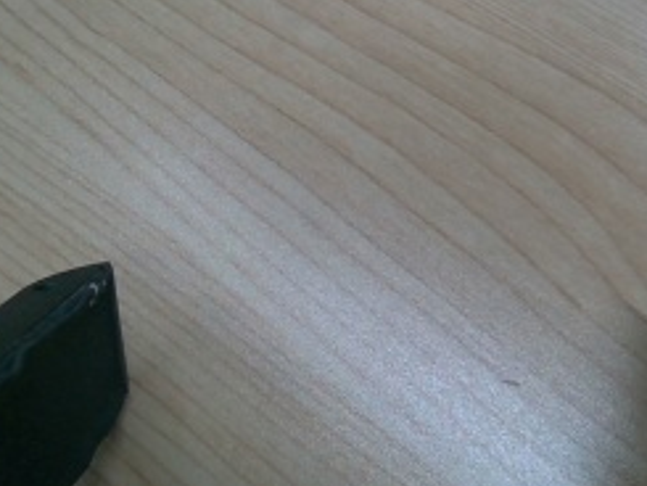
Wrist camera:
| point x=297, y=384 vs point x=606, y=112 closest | Point x=297, y=384 |
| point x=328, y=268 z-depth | 10.6 centimeters |
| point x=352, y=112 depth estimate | 12.2 centimeters |
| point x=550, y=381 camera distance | 9.4 centimeters |
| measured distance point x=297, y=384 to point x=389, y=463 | 2.0 centimeters |
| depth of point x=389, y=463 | 9.0 centimeters |
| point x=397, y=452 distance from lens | 9.1 centimeters |
